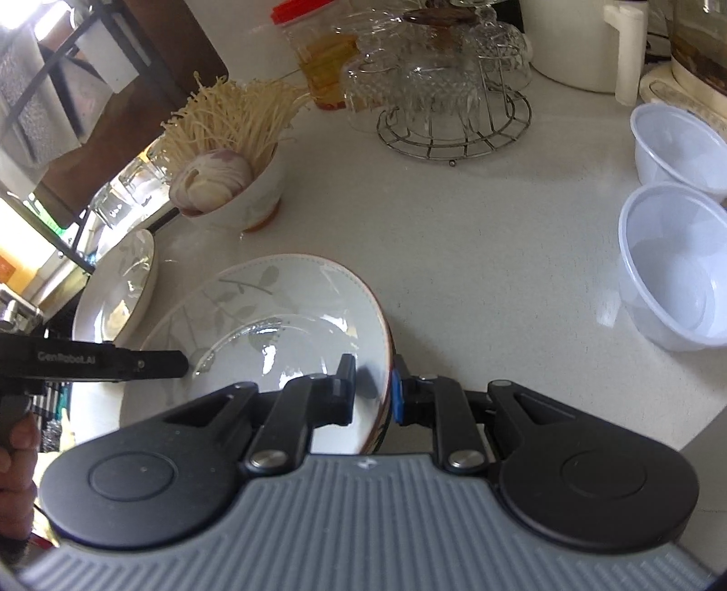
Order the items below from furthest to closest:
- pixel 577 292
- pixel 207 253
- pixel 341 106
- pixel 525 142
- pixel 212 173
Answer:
1. pixel 341 106
2. pixel 207 253
3. pixel 525 142
4. pixel 212 173
5. pixel 577 292

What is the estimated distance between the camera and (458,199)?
264 mm

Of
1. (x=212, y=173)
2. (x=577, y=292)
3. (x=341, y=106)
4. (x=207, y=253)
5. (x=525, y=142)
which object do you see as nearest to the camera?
(x=577, y=292)

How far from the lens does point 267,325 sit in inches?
7.89

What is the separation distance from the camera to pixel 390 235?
0.266 meters

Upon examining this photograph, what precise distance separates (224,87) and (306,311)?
10.33 inches

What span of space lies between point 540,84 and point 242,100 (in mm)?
340

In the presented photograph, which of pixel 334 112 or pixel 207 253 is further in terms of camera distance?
pixel 334 112

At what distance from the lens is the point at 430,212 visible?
26.6 cm

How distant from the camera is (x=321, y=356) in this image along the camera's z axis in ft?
0.584

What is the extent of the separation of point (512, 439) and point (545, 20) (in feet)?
1.341

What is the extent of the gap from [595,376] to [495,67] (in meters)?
0.270

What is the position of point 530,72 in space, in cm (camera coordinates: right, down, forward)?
(20.8, -27.0, 33.4)

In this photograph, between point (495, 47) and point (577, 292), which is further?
point (495, 47)

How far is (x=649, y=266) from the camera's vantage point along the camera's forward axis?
0.180 metres

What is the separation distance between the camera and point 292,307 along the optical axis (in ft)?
0.643

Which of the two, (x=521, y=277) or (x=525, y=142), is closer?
(x=521, y=277)

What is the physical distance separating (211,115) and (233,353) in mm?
234

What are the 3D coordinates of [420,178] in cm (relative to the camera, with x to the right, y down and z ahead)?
(4.6, -9.3, 28.9)

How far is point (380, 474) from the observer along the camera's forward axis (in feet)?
0.173

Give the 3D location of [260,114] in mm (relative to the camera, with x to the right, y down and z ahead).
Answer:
(-99, -152, 268)

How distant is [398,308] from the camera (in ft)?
0.757

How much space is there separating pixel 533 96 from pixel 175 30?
0.451 meters
